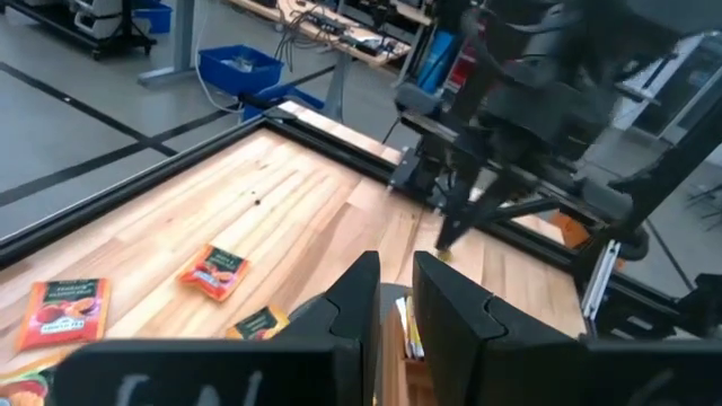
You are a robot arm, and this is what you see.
Does the orange sachet at 214,272 measure less than 0.1 m from side to side? yes
